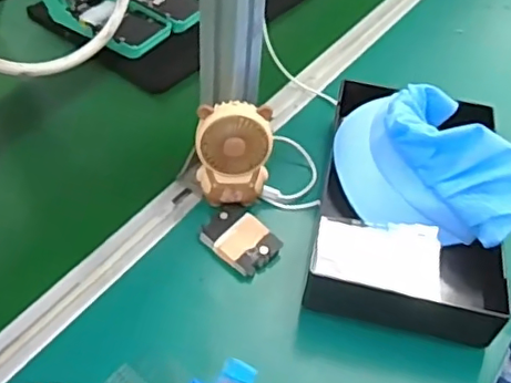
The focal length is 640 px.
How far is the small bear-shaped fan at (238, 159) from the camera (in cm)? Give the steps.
Edges: (236, 101), (236, 205)
Real span ≈ 9.7 cm
Span in the image = 205 − 101 = 104 px
Distance from the camera = focal length × real span / span in the image = 640 × 9.7 / 104 = 59.7 cm
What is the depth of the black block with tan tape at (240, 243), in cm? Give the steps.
Edges: (213, 214), (267, 267)
Real span ≈ 7.1 cm
Span in the image = √((267 − 213)² + (267 − 214)²) = 76 px
Distance from the camera = focal length × real span / span in the image = 640 × 7.1 / 76 = 59.8 cm
